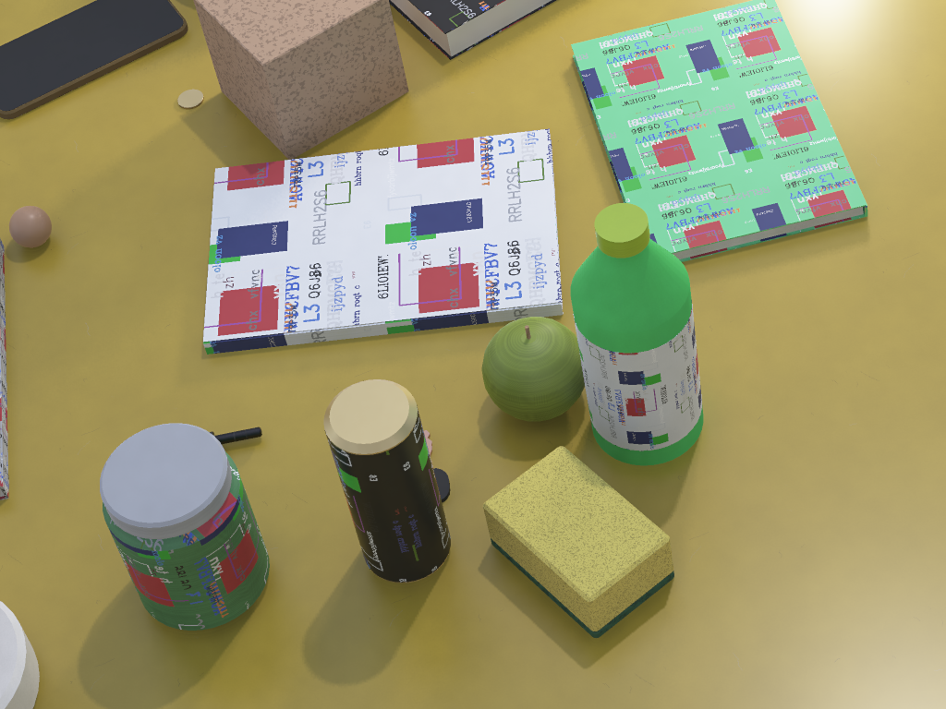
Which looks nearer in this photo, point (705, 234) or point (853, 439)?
point (853, 439)

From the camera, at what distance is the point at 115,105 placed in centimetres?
165.4

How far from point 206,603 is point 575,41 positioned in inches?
21.07

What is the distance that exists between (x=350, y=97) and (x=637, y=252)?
15.40 inches

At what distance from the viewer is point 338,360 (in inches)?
57.67

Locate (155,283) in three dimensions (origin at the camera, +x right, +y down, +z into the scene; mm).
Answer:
(-215, -48, 1532)

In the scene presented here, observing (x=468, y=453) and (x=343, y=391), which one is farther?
(x=468, y=453)

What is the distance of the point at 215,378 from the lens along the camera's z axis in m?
1.47

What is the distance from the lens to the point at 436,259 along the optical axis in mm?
1494

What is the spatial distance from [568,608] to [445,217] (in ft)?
1.07

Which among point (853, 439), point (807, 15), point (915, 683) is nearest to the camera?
point (915, 683)

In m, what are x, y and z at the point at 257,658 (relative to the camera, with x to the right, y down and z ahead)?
(-0.126, 0.178, 1.325)

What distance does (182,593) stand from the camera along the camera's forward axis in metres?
1.31

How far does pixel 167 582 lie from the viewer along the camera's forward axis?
1.30 m

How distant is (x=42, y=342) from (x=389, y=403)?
35.0 cm

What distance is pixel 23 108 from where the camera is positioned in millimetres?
1657

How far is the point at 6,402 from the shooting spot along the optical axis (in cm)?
147.9

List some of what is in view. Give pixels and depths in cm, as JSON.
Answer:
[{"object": "can", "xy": [388, 480], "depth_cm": 126.4}, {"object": "coin", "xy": [190, 99], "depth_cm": 164.4}]
